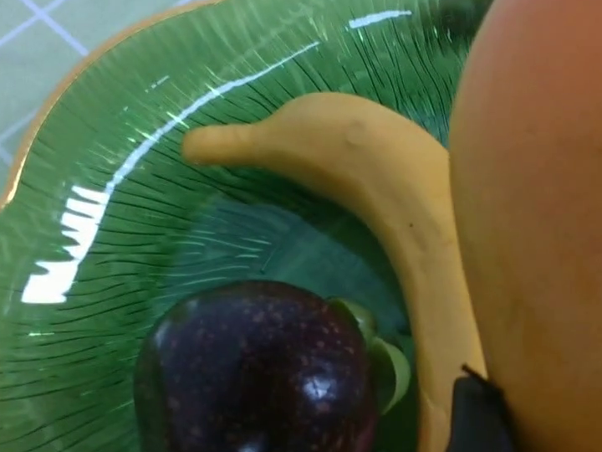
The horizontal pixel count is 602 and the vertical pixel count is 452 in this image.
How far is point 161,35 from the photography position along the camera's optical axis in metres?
0.23

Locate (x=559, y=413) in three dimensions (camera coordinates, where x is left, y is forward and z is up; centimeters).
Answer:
(-2.8, 8.0, -2.1)

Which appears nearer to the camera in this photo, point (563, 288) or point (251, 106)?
point (563, 288)

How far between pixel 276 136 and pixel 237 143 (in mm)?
13

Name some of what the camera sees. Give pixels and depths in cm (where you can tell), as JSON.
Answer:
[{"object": "plate", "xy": [105, 182]}, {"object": "banana", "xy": [389, 174], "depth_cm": 19.8}, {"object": "purple mangosteen", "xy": [255, 400], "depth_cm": 15.5}]

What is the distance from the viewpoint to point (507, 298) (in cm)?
8.4

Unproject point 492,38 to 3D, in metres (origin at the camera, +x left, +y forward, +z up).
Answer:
(-0.024, 0.093, 0.023)

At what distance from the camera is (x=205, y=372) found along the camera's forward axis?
15.9 centimetres

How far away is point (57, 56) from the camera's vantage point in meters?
0.33

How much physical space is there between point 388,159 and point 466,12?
6.1cm

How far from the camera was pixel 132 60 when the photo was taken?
0.769 feet

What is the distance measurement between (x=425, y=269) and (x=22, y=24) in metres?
0.23

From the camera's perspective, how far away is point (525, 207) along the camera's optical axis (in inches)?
3.19

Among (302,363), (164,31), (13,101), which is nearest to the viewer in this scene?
(302,363)

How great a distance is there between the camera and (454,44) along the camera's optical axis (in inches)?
9.15

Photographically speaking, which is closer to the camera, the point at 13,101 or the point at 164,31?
the point at 164,31

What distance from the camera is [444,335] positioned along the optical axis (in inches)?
7.13

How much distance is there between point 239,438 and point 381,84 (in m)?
0.13
